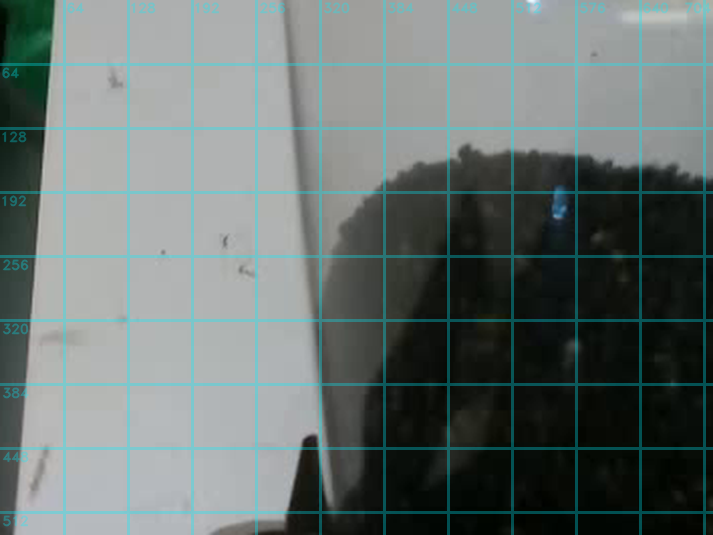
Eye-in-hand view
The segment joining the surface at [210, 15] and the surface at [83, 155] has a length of 0.080 meters.
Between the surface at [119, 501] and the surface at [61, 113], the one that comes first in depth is the surface at [119, 501].
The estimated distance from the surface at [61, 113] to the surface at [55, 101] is 0.011 meters.
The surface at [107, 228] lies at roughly 0.469 meters from the camera.
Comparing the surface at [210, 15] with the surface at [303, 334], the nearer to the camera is the surface at [303, 334].
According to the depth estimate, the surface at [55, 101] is 0.544 meters from the camera.
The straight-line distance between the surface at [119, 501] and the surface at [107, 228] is 0.126 meters.
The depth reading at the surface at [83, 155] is 0.507 meters.
